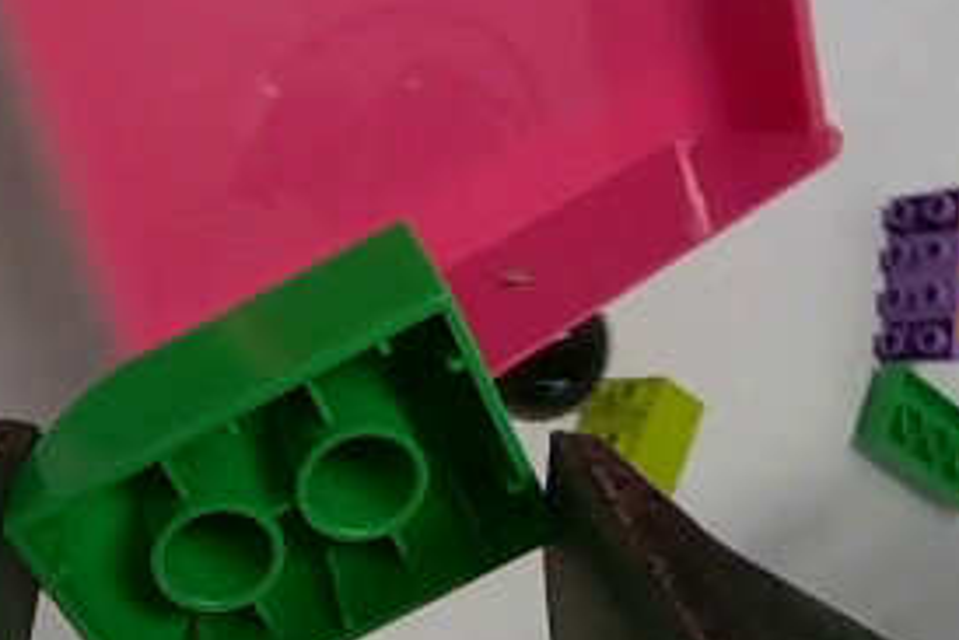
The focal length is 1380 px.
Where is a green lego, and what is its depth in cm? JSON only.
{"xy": [278, 484], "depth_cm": 13.4}
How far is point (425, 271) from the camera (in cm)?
13.2
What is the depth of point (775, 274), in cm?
47.8
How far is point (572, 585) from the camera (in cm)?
12.8
